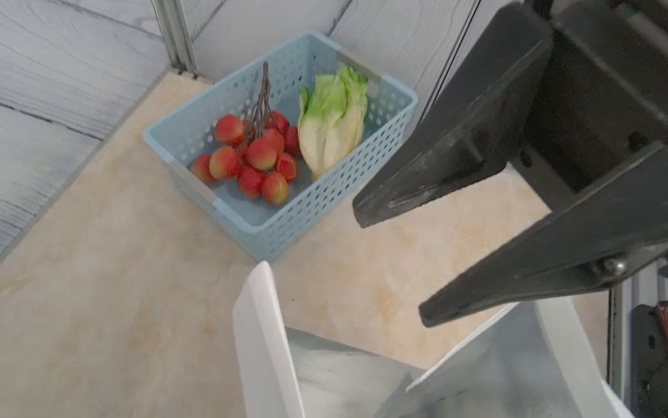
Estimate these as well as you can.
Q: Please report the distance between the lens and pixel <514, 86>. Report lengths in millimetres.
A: Around 133mm
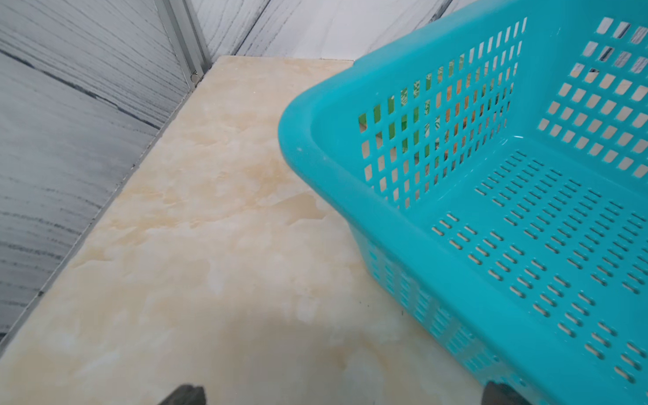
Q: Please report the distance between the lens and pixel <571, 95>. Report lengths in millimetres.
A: Around 222mm
